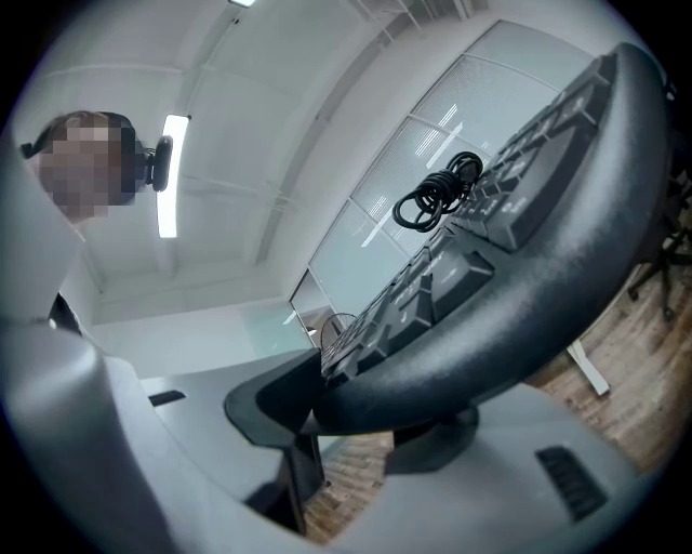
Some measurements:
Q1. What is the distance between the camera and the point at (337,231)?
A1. 182 centimetres.

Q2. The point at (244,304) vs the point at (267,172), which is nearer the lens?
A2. The point at (267,172).

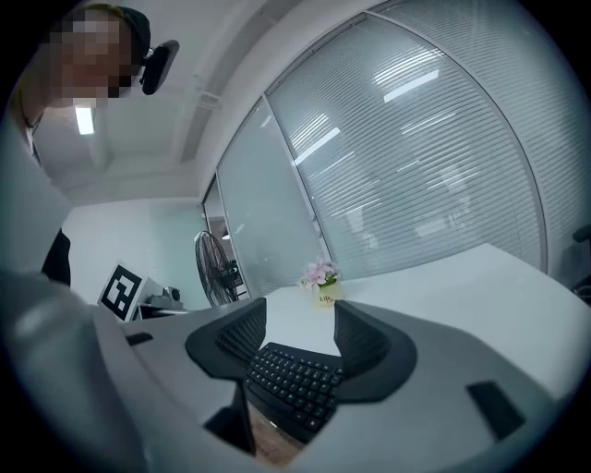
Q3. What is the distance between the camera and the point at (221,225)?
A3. 201 centimetres.

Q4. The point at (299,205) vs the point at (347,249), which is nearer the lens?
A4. The point at (347,249).

